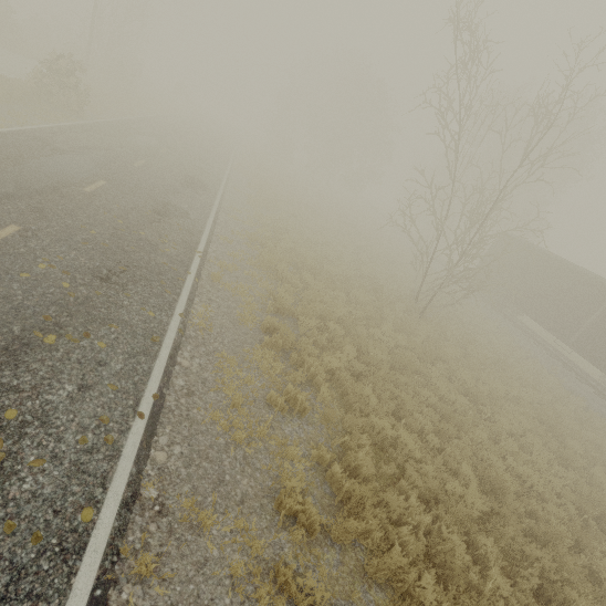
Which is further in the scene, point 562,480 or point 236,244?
point 236,244

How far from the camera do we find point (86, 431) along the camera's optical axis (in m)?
4.57

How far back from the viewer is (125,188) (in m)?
12.1

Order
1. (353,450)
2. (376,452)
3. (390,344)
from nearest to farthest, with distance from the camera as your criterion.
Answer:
(353,450)
(376,452)
(390,344)

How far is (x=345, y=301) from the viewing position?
14134 mm

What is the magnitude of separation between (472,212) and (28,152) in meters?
16.7

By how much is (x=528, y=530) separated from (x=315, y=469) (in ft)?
15.7

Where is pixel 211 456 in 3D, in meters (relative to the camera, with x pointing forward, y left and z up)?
(5.36, 1.37, -2.29)

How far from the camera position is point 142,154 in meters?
16.9

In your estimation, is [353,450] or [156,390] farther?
[353,450]

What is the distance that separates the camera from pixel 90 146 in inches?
562

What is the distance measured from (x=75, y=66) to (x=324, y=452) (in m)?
21.9

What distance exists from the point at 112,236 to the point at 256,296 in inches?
160

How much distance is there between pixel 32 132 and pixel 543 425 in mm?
21077

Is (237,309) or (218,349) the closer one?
(218,349)

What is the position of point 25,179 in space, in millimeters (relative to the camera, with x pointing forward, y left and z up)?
(9279, 7357, 3284)

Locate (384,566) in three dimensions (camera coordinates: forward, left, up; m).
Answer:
(4.89, -1.10, -3.56)

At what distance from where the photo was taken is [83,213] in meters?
9.17

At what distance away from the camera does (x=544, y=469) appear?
30.3ft

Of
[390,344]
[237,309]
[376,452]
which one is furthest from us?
[390,344]

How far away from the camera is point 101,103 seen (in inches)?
946

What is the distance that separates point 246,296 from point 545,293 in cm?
1968

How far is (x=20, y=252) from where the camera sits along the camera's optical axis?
6.72 m
